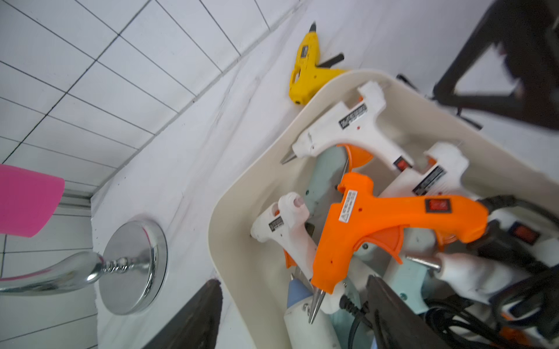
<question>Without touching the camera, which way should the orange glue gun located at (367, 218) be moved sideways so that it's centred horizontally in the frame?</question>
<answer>left</answer>
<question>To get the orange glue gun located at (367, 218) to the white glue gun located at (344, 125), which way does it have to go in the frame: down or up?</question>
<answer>up</answer>
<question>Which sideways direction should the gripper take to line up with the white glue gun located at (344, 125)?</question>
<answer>right</answer>
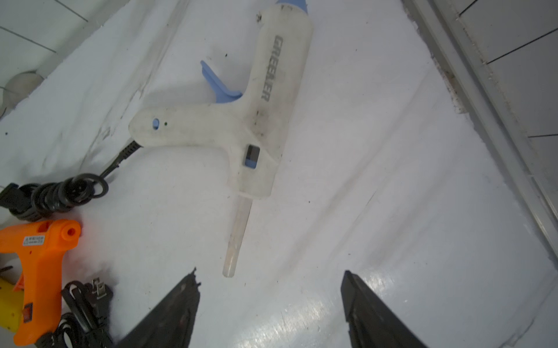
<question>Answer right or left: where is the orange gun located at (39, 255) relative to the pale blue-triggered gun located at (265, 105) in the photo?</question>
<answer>left</answer>
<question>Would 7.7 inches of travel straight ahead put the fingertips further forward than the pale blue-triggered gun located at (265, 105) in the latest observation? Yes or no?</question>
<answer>yes</answer>
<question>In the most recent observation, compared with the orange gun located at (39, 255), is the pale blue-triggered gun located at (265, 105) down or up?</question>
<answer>up</answer>
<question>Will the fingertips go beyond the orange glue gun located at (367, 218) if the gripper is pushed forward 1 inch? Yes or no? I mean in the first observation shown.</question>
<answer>no</answer>
